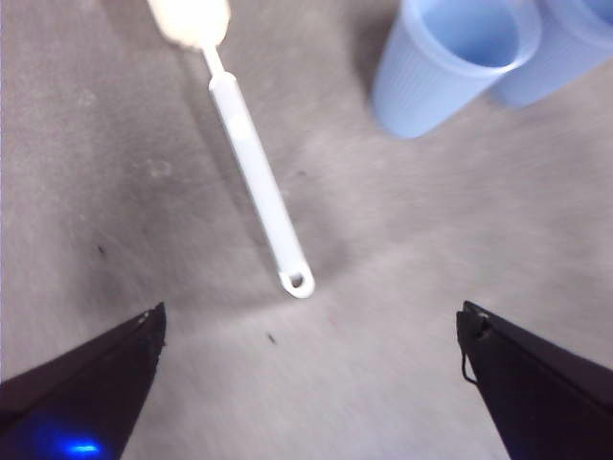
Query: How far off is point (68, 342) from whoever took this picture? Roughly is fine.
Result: roughly 26 cm
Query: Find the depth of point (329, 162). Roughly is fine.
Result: roughly 33 cm
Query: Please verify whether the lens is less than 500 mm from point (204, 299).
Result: yes
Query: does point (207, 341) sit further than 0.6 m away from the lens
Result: no
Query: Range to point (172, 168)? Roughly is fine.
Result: roughly 30 cm
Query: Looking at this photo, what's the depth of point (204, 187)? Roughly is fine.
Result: roughly 30 cm
